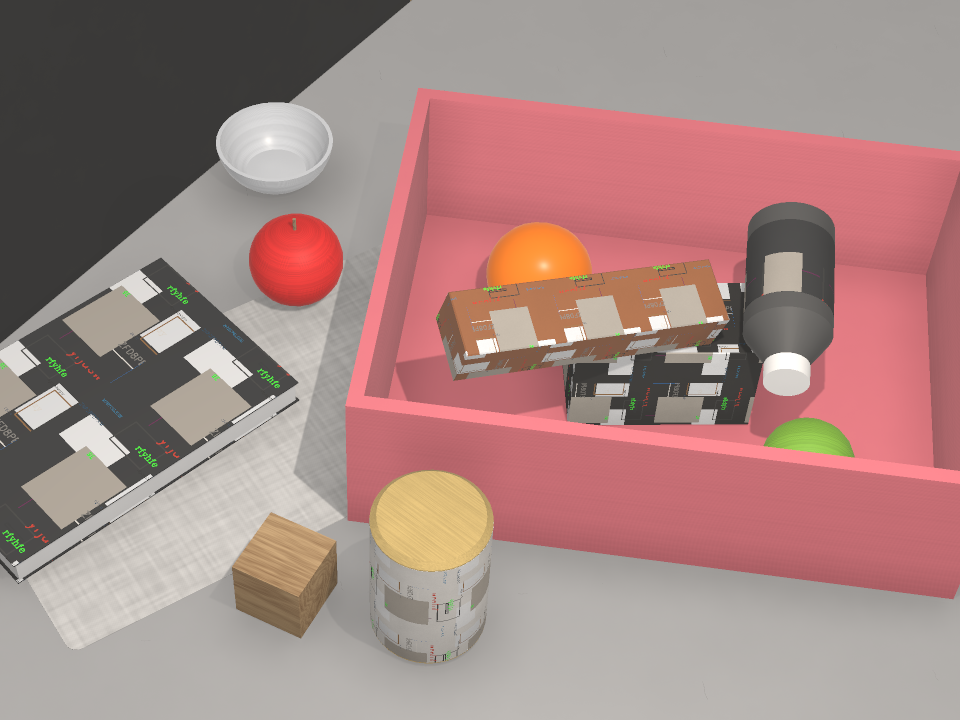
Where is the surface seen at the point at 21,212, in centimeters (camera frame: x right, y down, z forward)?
(-42.9, -13.8, 172.5)

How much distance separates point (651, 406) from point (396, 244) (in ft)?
0.686

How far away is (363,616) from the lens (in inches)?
46.20

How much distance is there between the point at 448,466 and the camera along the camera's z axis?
1163mm

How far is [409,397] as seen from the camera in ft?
4.229

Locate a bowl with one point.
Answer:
[274, 147]

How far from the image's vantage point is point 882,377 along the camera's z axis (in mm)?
1319

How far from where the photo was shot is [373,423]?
1.140m

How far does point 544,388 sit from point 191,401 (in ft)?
0.808

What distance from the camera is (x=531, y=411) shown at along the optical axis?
128.5 cm

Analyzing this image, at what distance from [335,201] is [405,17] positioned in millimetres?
230

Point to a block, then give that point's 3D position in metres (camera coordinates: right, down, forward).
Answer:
(285, 574), at (-0.120, 0.132, 1.135)

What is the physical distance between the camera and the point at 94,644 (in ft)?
3.779

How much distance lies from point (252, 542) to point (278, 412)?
0.149 m

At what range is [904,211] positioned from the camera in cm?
134.3

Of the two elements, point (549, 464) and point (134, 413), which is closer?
point (549, 464)

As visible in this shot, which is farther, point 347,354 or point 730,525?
point 347,354

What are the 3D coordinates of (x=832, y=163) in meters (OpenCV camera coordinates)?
(0.252, -0.140, 1.317)
